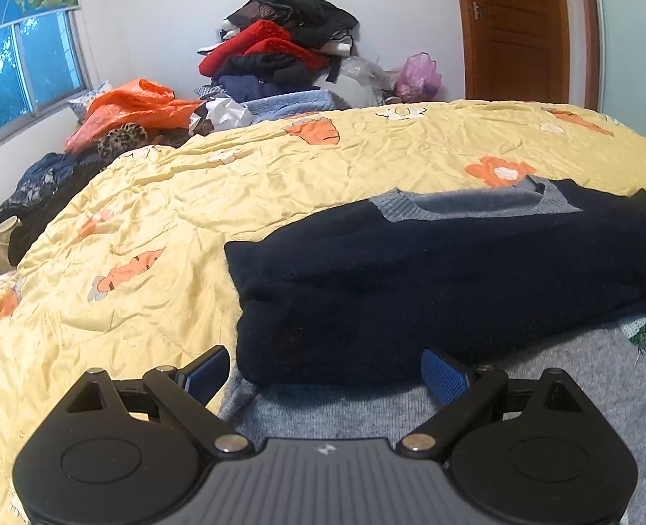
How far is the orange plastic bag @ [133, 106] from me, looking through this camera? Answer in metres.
~0.766 metres
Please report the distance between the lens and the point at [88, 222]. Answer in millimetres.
~402 millimetres
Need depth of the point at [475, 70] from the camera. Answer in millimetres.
~1820 millimetres
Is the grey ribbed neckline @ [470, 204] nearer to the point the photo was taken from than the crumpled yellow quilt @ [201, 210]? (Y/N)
Y
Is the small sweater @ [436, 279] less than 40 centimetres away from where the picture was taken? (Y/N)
Y
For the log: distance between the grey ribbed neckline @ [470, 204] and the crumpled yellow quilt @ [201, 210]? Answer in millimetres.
~291 millimetres
